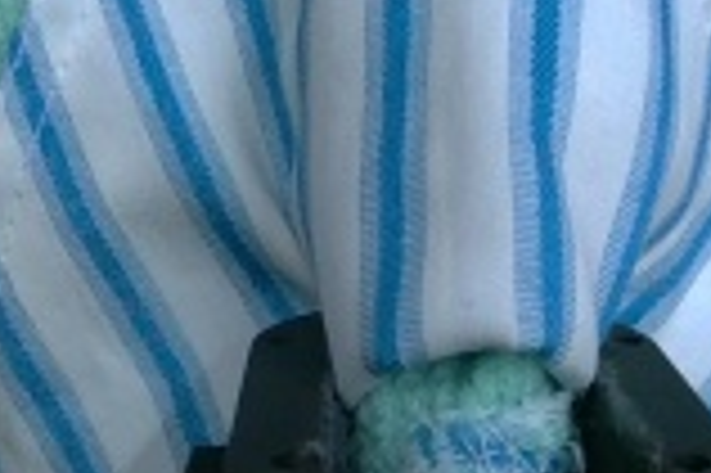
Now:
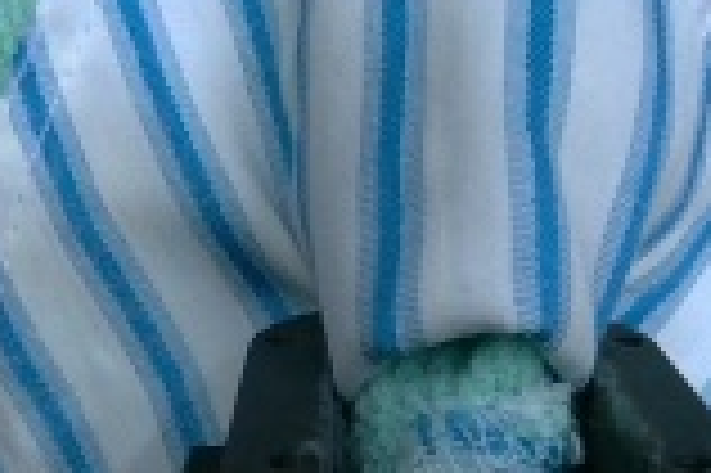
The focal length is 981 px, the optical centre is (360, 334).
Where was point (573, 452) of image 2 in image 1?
moved
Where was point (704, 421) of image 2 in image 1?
on the gripper
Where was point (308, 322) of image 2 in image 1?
moved
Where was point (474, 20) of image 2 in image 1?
moved
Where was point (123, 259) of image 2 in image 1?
moved
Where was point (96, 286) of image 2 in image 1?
moved
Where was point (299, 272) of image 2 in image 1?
moved
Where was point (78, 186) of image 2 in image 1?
moved
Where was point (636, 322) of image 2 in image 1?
moved
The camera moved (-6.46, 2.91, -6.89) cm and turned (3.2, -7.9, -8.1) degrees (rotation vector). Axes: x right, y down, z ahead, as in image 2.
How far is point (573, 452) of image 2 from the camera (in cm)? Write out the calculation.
Match in image 1: it moved, so can't triangulate
Depth ≈ 8.8 cm
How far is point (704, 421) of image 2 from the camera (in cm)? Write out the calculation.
Match in image 1: it moves with the camera, so can't triangulate
Depth ≈ 8.1 cm
